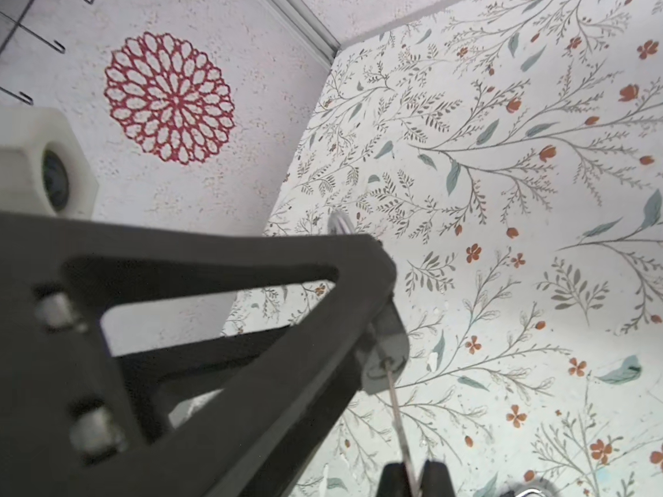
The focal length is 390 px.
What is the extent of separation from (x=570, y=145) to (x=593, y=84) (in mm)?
60

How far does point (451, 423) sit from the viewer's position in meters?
0.291

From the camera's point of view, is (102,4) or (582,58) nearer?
(582,58)

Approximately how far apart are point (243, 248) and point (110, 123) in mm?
601

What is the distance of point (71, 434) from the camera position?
5.9cm

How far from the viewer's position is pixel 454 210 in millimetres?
372

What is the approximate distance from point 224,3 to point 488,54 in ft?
1.480

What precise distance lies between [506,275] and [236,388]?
0.927 feet

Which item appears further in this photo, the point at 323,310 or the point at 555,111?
the point at 555,111

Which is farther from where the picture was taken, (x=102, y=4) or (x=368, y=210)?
(x=102, y=4)

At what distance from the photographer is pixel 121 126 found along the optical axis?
614mm

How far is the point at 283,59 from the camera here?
739 mm

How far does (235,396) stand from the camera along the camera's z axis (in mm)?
69

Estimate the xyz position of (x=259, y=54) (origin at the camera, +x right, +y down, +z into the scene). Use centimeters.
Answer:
(-11.2, -30.9, 71.5)

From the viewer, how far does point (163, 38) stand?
2.085 feet

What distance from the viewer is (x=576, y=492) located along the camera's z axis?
0.210 metres

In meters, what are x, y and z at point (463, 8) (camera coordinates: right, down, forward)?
(0.172, -0.289, 0.485)
